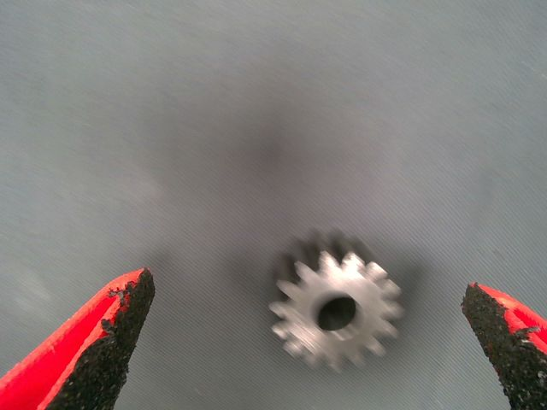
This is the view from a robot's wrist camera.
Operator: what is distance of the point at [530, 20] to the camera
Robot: 0.110 m
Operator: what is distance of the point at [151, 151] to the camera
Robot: 0.113 m
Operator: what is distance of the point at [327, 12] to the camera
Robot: 0.106 m
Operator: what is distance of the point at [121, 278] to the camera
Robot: 0.086 m
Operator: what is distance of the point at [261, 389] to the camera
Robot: 0.140 m
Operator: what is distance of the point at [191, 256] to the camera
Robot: 0.124 m
